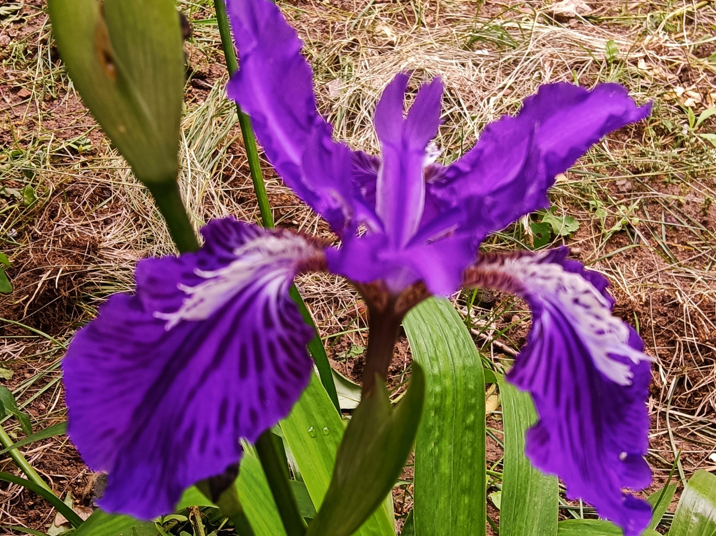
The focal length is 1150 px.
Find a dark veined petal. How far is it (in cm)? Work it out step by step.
Location: (189, 364)
Opposite edges: (99, 504), (290, 231)
Apparent span = sqrt((290 - 99)^2 + (504 - 231)^2) = 333 px
Real span: about 5.7 cm
Distance = focal length * real span / apparent span = 1150 * 5.7 / 333 = 19.7 cm
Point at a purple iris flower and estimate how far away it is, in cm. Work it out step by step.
Location: (392, 255)
Opposite edges: (71, 344), (565, 251)
Apparent span = sqrt((565 - 71)^2 + (344 - 251)^2) = 503 px
Real span: about 9.3 cm
Distance = focal length * real span / apparent span = 1150 * 9.3 / 503 = 21.3 cm
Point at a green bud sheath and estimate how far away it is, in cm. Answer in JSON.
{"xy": [120, 39], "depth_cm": 18.7}
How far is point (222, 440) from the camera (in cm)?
19.2
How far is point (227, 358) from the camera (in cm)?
19.9
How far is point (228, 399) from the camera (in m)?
0.20
